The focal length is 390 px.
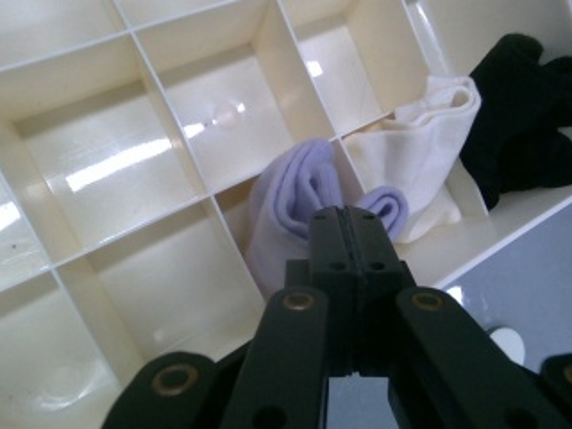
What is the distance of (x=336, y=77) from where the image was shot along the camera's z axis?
0.210 metres

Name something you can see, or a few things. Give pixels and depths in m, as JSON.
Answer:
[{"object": "cream divided organizer box", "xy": [104, 168], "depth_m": 0.179}, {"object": "black sock", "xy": [531, 115], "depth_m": 0.155}, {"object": "white sock", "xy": [417, 152], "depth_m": 0.157}, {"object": "lavender sock", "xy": [286, 202], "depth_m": 0.126}]

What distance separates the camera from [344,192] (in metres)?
0.170

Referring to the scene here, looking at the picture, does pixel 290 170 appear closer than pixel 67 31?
Yes

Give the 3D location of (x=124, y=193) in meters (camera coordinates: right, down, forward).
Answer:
(-0.074, -0.009, 0.181)

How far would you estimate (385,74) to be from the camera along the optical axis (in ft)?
0.662

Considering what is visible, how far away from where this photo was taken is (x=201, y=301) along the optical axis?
191mm

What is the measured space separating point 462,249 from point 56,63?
168 mm

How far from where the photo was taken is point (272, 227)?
0.411 feet

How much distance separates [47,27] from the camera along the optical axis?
0.569ft

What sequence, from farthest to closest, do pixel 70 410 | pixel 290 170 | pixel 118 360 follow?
pixel 70 410 > pixel 118 360 > pixel 290 170

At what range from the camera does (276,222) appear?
0.124 metres

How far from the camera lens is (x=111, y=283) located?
0.180 meters

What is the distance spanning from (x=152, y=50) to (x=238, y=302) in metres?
0.120

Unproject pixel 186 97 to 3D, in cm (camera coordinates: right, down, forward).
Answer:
(-4.8, -5.6, 18.9)

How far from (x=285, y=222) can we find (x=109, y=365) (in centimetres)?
8.0

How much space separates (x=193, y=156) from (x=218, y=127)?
53 millimetres

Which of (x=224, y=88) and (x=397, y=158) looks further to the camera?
(x=224, y=88)
